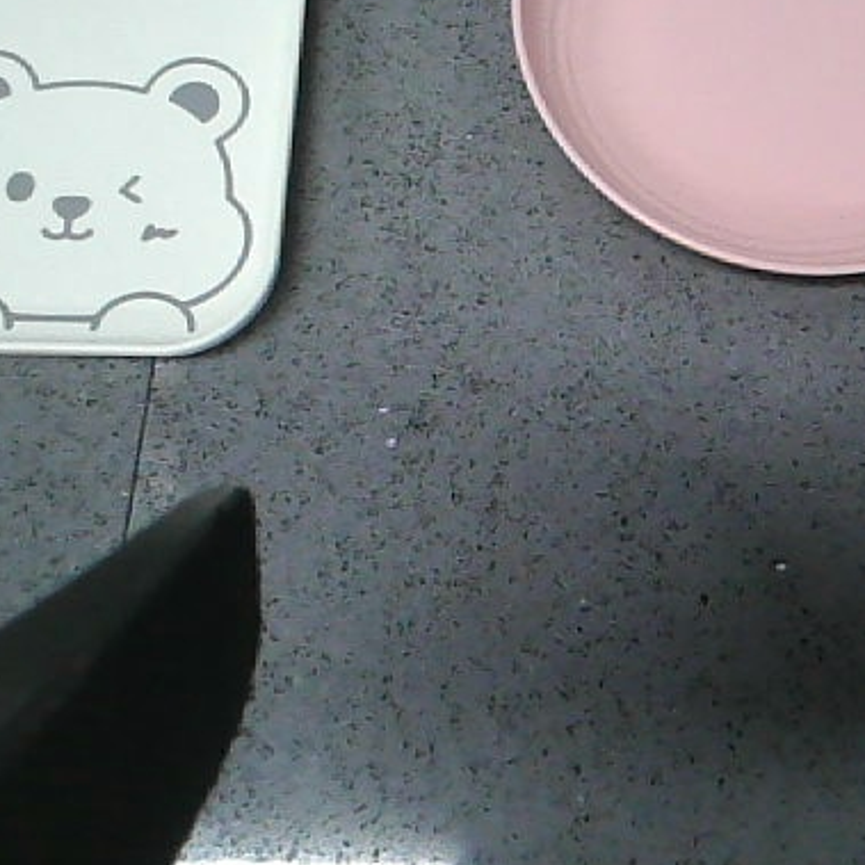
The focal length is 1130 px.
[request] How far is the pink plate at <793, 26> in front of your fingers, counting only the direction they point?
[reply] 0.332 meters.
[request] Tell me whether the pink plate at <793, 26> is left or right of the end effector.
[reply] Right.
